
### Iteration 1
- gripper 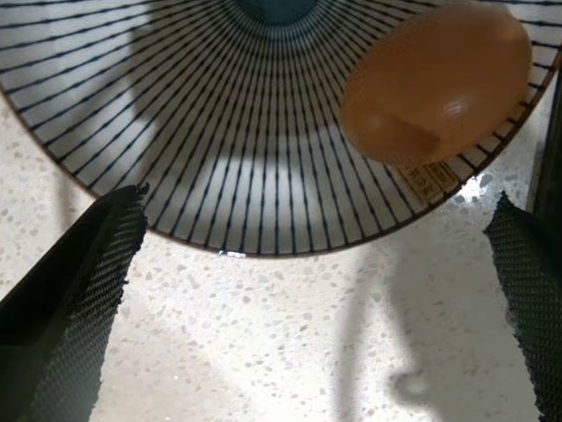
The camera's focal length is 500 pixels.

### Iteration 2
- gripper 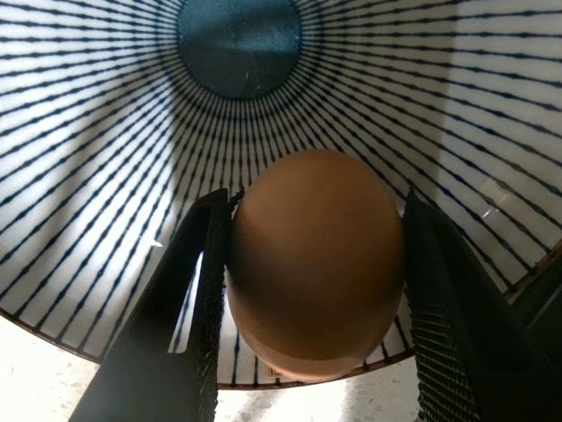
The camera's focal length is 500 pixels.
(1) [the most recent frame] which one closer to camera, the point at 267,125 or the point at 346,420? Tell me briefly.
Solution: The point at 267,125, by the look of it.
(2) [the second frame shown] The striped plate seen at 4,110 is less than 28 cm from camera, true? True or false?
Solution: true
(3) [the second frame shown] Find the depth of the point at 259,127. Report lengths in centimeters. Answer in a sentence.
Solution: The depth is 13.2 cm.
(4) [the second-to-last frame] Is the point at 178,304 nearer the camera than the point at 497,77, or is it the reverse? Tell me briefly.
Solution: Looks like the point at 497,77.
